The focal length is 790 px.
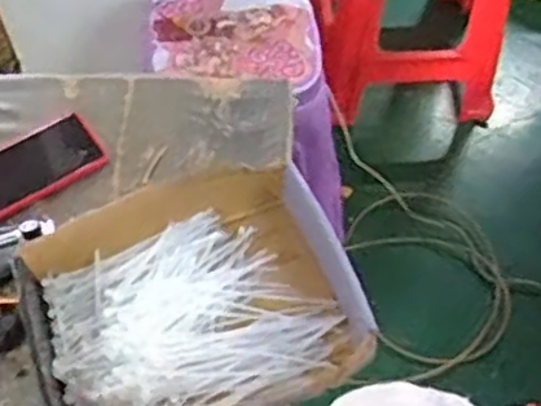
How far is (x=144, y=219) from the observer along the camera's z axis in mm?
665

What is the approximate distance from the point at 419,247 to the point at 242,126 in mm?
924

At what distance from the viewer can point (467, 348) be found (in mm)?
1550

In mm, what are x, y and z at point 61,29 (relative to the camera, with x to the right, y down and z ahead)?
(-440, -366, 1670)

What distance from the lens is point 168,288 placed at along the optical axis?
64.6cm

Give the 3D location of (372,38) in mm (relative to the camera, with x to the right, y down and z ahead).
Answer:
(213, -347, 1688)

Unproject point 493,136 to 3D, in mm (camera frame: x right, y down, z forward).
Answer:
(526, -157, 1895)

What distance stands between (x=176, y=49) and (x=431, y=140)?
30.39 inches

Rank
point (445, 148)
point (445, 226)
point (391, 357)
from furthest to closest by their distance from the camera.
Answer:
point (445, 148), point (445, 226), point (391, 357)

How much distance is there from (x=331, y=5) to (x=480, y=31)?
1.075 ft

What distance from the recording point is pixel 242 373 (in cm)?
60.4

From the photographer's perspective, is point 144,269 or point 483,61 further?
point 483,61

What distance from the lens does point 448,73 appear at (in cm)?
182.1

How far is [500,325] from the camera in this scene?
62.22 inches

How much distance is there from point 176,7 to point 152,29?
60 mm

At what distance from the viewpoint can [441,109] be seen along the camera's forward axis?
1.878m

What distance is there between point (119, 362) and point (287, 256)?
6.44 inches

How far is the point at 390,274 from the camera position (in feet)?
5.334

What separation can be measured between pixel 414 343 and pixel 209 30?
2.350ft

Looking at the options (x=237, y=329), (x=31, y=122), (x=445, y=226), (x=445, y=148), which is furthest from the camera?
(x=445, y=148)

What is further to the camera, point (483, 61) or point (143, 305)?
point (483, 61)

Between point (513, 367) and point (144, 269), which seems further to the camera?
point (513, 367)

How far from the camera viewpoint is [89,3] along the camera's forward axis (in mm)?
1622
